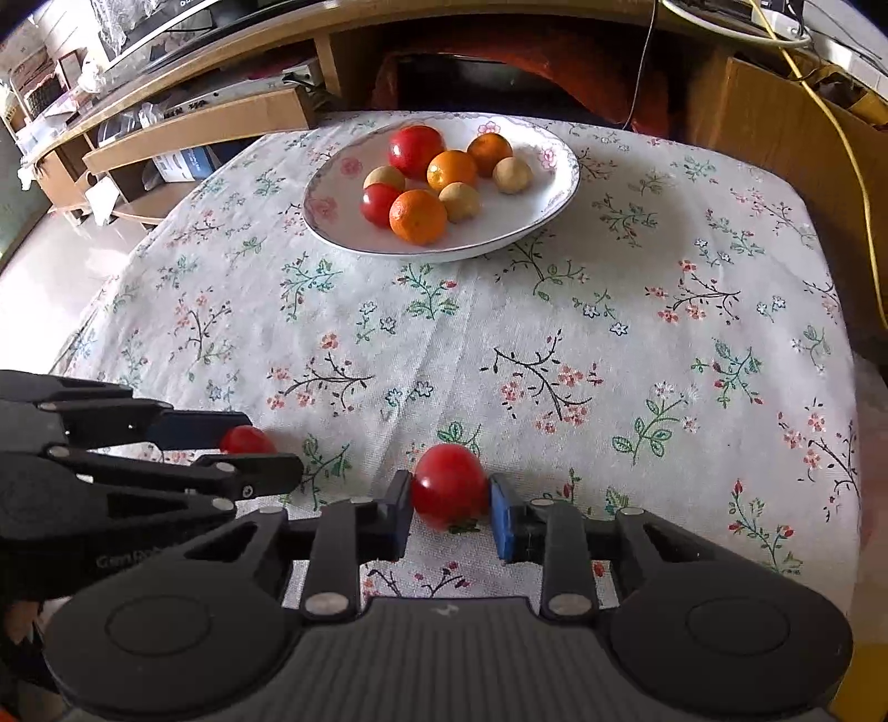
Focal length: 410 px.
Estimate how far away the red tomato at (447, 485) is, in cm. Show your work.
True span ≈ 2.8 cm
Edges: (434, 446), (459, 521)
Span in pixels = √((459 − 434)² + (521 − 446)²) = 79 px
Depth = focal length × true span / span in pixels = 410 × 2.8 / 79 = 14.5 cm
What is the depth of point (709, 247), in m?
0.221
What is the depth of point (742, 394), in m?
0.170
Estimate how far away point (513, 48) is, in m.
0.339
